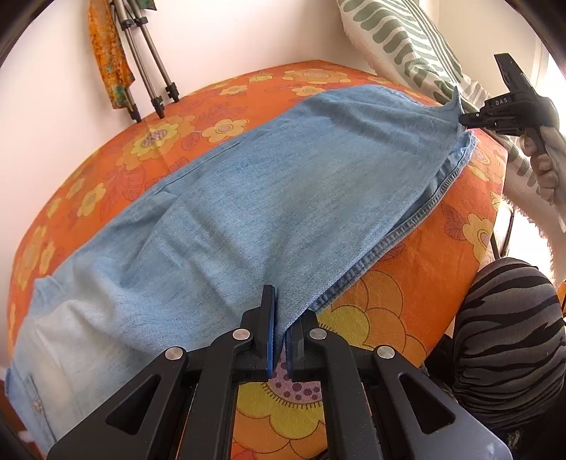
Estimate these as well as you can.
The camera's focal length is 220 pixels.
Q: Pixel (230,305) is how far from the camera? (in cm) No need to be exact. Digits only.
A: 14
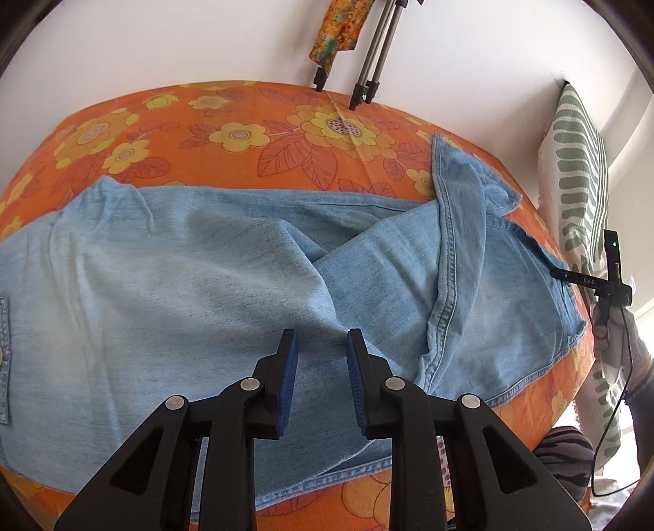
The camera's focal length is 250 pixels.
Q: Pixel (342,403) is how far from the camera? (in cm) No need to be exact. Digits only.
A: 13
